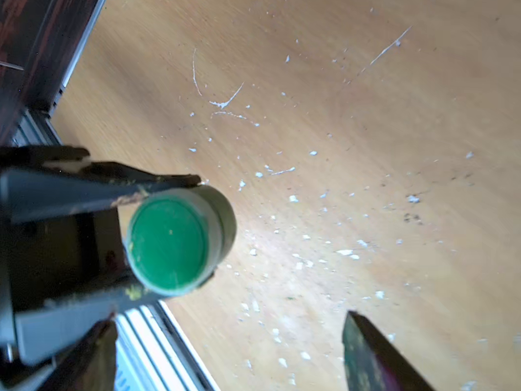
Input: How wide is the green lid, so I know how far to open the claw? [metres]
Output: 0.027
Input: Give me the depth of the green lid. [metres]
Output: 0.106
